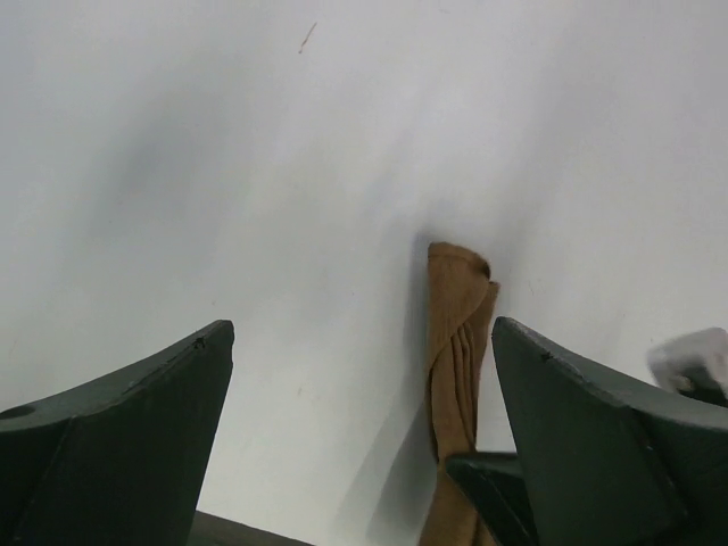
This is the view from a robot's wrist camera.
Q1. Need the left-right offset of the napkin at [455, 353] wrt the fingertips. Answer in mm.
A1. 67 mm to the right to line up with the napkin at [455, 353].

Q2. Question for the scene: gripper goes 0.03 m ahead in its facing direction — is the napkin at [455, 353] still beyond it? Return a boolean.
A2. true

